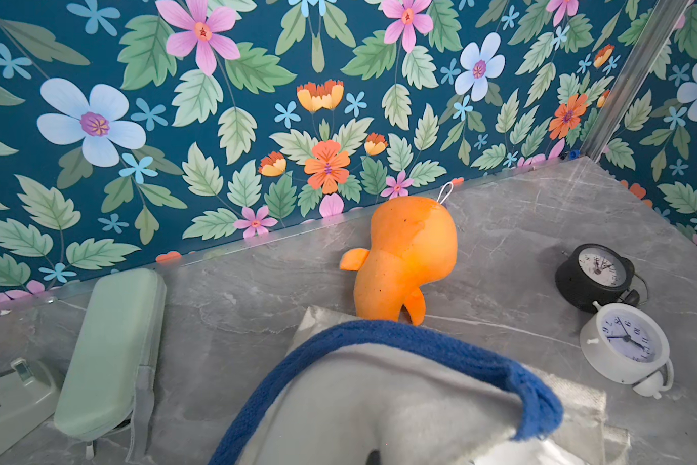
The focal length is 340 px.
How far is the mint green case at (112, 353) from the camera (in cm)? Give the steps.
Physical size ≈ 8.4 cm
Edges: (76, 342), (154, 367)
Size in the image = √((154 - 76)² + (367 - 342)²) = 82 px
Distance = focal length × physical size / size in the image = 340 × 8.4 / 82 = 34.8 cm
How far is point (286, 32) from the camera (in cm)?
37.3
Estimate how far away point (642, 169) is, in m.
0.66
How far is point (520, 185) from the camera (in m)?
0.65
